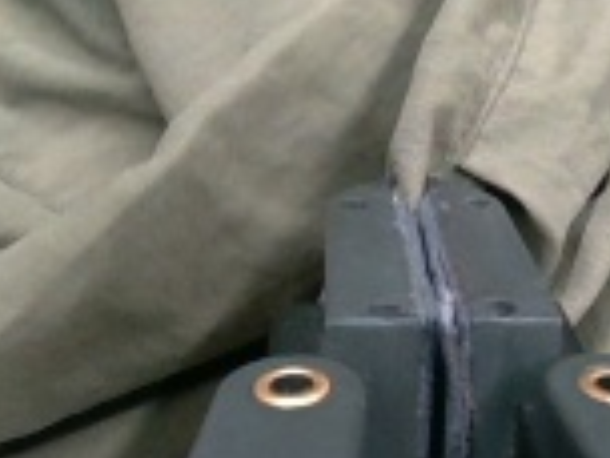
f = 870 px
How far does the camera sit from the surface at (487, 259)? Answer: Roughly 10 centimetres
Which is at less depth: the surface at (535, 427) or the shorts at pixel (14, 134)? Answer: The surface at (535, 427)
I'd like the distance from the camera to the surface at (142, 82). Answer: Roughly 20 centimetres
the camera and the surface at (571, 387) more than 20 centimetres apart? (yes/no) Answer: No
